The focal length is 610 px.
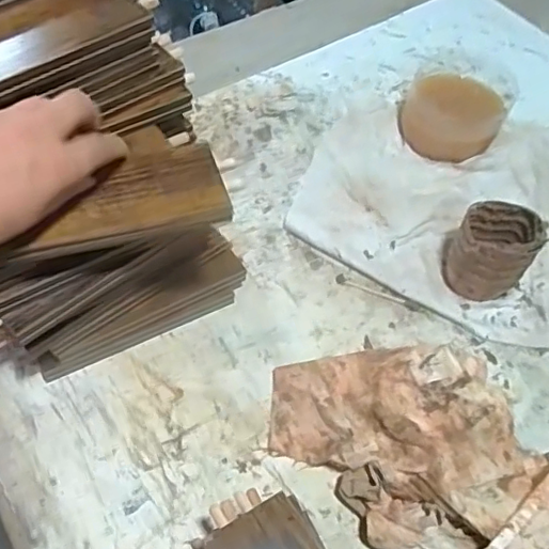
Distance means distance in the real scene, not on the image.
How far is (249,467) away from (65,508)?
0.482ft

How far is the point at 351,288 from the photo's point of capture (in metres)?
0.591

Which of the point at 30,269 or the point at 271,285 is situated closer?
the point at 30,269

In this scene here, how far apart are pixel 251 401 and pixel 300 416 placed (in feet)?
0.142

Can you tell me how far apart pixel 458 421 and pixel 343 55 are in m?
0.525

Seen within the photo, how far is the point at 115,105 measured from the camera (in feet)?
1.488

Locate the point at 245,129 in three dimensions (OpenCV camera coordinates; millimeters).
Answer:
(-36, -165, 720)

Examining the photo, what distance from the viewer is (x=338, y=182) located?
26.30 inches

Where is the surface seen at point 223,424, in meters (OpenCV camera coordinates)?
(-0.042, 0.125, 0.492)

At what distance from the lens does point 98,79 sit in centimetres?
43.3

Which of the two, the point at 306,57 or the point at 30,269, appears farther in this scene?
the point at 306,57

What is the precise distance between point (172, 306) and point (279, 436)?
0.148 m

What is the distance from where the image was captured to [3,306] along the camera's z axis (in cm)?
40.9

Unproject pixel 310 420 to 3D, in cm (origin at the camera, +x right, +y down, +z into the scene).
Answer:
(2.9, 12.1, 49.7)

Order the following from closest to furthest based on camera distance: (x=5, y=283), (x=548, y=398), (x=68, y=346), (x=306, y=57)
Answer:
(x=5, y=283) → (x=68, y=346) → (x=548, y=398) → (x=306, y=57)

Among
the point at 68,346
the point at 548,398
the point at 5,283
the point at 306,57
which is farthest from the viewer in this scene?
the point at 306,57

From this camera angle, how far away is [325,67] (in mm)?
800

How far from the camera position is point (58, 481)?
44.6 centimetres

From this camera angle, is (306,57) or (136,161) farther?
(306,57)

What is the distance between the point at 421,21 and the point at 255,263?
465 millimetres

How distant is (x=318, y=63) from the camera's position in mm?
810

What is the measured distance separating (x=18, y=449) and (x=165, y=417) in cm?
12.1

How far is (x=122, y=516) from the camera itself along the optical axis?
437mm
